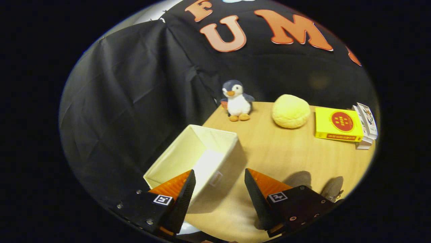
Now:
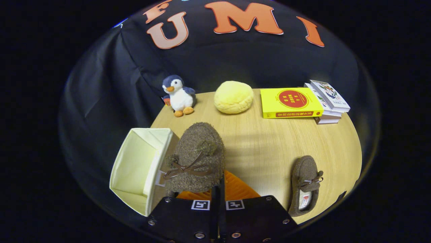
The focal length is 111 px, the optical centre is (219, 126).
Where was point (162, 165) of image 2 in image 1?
[222, 167]
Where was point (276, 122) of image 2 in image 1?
[325, 143]
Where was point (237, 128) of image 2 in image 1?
[290, 142]
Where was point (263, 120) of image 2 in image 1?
[314, 139]
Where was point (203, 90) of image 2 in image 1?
[259, 99]
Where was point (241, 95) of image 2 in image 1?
[300, 112]
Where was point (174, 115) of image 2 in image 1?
[229, 119]
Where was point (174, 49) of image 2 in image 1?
[231, 53]
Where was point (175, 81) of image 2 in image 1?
[237, 87]
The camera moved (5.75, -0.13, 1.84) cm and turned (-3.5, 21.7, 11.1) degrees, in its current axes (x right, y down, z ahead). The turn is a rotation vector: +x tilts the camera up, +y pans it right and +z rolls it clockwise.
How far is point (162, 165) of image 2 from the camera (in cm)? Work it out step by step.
Match in image 1: (222, 167)
Lens distortion: too large to triangulate
Depth by eye ≈ 19.2 cm
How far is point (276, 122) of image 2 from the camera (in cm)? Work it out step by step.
Match in image 1: (325, 143)
Lens distortion: too large to triangulate
Depth by eye ≈ 38.2 cm
